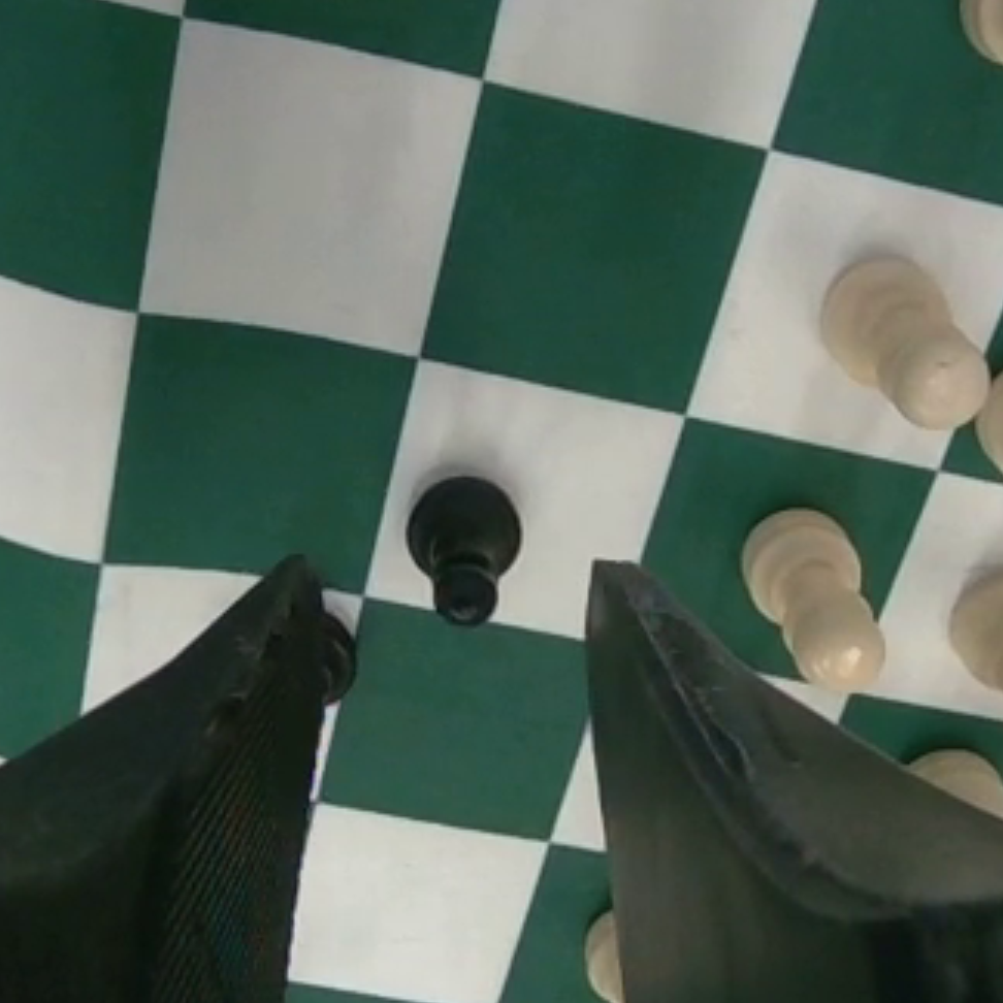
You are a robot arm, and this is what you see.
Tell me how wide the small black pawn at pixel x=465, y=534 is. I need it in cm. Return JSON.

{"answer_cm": 1.5}

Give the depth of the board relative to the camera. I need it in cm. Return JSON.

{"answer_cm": 16.1}

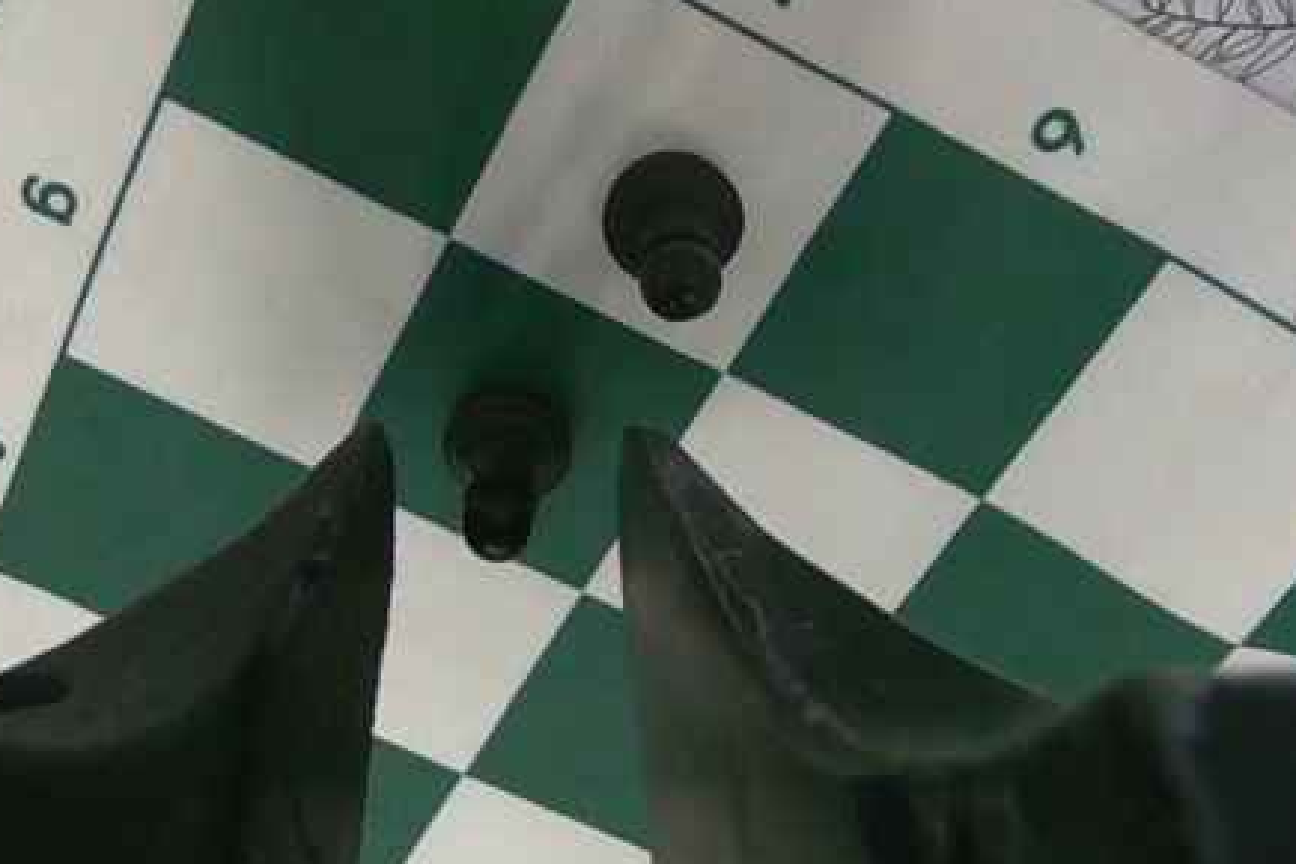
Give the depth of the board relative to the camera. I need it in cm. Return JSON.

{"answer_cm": 15.3}

